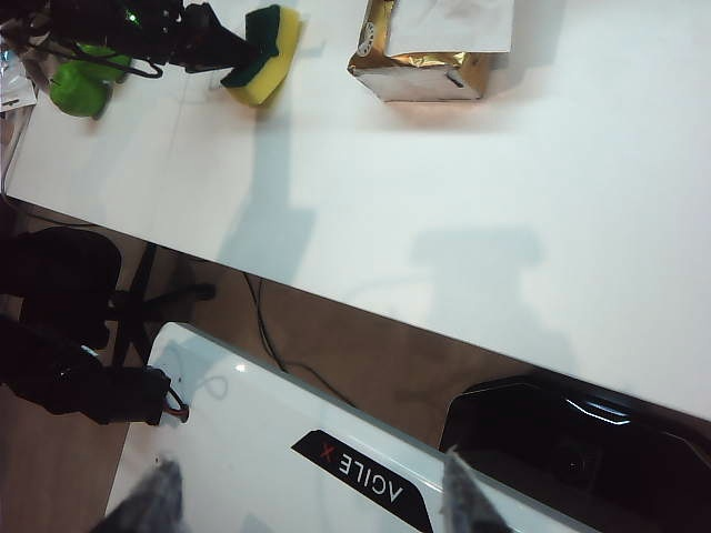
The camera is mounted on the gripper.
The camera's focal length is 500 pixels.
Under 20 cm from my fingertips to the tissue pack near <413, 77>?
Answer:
nope
